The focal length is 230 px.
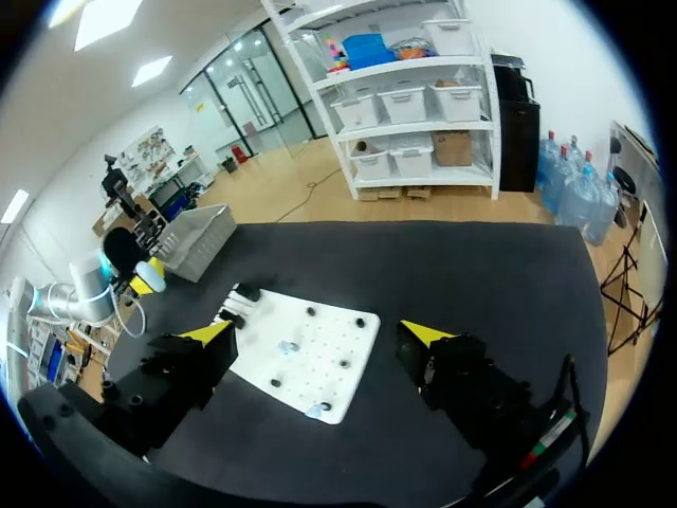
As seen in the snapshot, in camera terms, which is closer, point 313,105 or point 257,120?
point 313,105

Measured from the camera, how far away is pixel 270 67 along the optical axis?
2.553 m

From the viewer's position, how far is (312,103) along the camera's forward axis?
9.857ft

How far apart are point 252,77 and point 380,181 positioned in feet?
7.872

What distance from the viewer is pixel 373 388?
22.5 cm

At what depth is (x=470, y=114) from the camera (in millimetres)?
924

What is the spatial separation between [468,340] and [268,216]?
2.247 meters

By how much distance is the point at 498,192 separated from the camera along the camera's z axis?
50.00 inches

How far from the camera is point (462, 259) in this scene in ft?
0.972

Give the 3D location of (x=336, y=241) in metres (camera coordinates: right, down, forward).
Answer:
(0.023, -0.010, 0.429)

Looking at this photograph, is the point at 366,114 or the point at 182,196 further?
the point at 182,196

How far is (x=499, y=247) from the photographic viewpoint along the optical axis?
27.8cm

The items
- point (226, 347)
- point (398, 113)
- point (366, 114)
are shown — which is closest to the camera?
point (226, 347)

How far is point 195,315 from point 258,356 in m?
0.226

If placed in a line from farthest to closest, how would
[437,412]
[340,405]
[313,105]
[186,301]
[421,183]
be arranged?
1. [313,105]
2. [421,183]
3. [186,301]
4. [340,405]
5. [437,412]

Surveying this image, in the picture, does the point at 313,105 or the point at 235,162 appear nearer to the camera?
the point at 313,105

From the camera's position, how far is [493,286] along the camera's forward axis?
0.807 ft

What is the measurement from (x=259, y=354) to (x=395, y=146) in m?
1.538

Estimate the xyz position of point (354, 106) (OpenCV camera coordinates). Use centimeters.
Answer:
(19.4, -91.3, 123.7)

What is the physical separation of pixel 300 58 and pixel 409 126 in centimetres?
85.5

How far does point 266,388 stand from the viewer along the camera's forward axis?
263 mm

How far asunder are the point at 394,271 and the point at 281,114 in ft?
12.315

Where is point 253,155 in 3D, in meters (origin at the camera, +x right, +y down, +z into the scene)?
(-1.432, -1.843, 4.059)
